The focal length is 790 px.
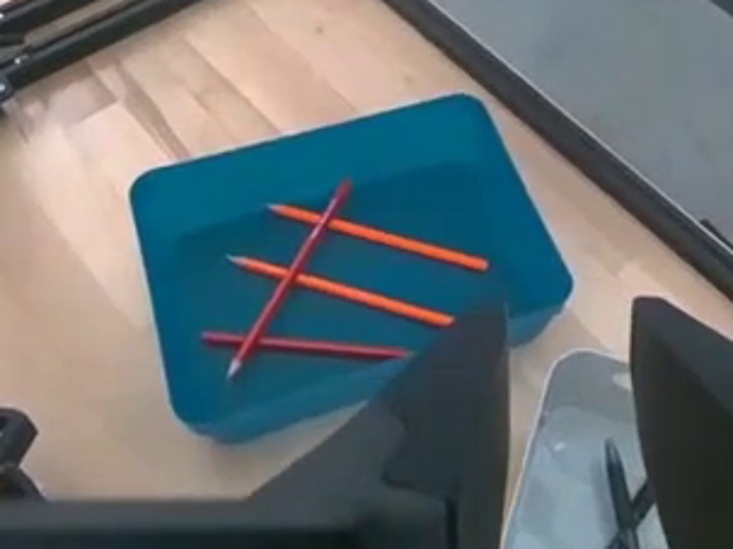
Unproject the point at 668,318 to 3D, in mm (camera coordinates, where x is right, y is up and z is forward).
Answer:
(38, -6, 94)

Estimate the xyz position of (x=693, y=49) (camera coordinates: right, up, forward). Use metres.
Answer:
(0.818, 0.565, 1.851)

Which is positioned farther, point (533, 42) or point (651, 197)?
point (533, 42)

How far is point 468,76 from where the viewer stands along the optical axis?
0.682 metres

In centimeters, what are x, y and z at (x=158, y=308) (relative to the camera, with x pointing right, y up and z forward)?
(-12.7, -2.0, 52.7)

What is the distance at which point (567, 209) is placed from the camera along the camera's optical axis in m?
0.613

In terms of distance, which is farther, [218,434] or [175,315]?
[175,315]

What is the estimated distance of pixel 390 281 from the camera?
0.587 metres

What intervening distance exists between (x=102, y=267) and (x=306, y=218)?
14.6cm

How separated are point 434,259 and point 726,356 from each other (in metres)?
0.512

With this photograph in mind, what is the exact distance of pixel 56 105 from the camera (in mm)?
680

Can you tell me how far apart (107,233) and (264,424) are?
0.205 m

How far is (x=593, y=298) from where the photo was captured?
1.880 feet

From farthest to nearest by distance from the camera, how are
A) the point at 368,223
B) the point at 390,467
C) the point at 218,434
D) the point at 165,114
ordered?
the point at 165,114, the point at 368,223, the point at 218,434, the point at 390,467

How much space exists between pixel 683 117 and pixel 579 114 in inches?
9.89

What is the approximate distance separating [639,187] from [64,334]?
434 mm

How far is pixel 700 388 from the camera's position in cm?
7.7

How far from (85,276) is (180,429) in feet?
0.457

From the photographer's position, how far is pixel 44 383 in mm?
565

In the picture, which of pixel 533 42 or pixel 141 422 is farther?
pixel 533 42

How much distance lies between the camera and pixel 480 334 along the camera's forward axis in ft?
0.302

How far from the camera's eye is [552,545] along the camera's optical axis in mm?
491

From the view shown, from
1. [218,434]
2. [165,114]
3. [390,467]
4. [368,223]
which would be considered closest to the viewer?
[390,467]
